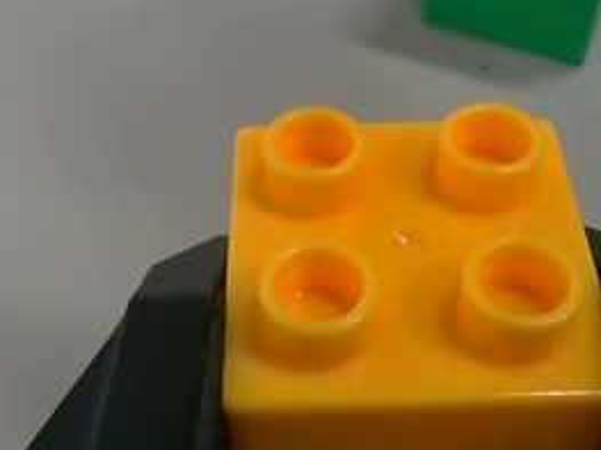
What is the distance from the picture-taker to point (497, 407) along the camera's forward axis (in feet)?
0.231

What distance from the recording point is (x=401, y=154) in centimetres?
8.9

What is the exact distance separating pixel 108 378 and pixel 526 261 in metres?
0.035

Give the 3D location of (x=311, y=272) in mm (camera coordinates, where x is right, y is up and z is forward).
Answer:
(1, -4, 76)

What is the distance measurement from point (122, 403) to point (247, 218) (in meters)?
0.024

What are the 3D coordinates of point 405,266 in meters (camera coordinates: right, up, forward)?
(0.009, -0.004, 0.079)

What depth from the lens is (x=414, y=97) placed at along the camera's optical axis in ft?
0.514

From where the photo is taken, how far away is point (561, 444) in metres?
0.074

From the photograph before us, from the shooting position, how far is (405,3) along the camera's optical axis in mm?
171

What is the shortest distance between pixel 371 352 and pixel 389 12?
109 millimetres

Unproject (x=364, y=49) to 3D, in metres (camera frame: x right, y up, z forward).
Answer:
(0.012, 0.032, 0.164)

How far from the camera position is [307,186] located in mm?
81

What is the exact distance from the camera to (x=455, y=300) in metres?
0.076

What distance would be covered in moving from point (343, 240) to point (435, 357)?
1.5cm

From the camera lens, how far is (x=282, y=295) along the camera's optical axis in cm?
7.5

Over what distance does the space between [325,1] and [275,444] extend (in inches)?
4.55

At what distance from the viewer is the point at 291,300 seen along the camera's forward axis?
7.6cm
